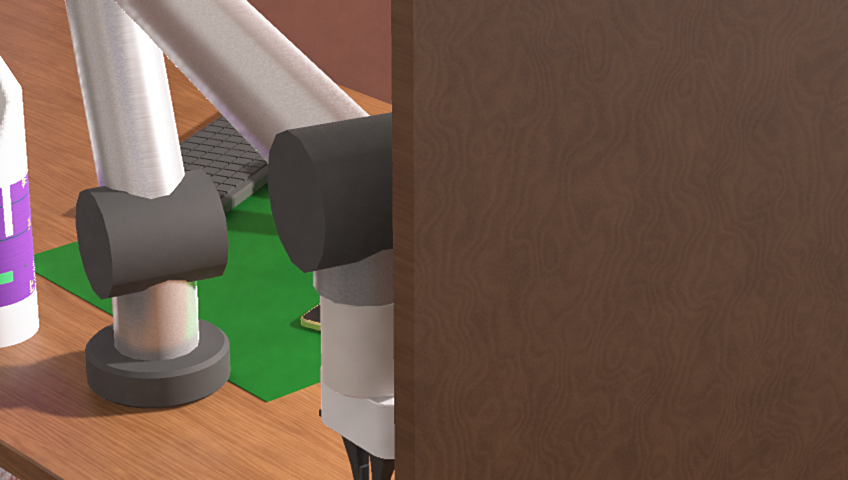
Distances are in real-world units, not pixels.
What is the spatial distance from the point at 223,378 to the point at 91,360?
11.6cm

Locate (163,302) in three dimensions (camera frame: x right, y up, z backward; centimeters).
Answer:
(-22.4, -5.4, -198.6)

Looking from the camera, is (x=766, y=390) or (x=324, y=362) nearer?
(x=324, y=362)

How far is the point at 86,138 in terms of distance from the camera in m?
2.61

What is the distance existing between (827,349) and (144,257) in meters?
0.57

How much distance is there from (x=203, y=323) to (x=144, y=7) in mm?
379

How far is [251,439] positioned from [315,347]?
0.596 ft

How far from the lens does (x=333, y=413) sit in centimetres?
162.3

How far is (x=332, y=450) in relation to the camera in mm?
1930

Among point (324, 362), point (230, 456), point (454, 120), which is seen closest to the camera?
point (454, 120)

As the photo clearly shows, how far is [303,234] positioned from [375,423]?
14.7 centimetres

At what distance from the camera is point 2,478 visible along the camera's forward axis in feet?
11.14

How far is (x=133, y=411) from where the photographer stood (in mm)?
1996

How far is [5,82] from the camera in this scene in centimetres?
204.2

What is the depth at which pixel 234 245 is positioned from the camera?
2.33 meters

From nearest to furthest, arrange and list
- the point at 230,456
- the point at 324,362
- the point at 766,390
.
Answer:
the point at 324,362, the point at 766,390, the point at 230,456

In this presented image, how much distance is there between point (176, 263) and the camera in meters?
1.97

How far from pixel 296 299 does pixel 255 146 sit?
58.7 centimetres

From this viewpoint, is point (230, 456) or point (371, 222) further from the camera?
point (230, 456)

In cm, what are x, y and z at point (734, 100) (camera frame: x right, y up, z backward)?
(21.7, 9.7, -161.4)

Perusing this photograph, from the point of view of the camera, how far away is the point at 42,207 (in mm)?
2425

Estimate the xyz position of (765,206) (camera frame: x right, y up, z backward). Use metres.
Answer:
(0.247, 0.024, -1.675)

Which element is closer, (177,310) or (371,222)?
(371,222)
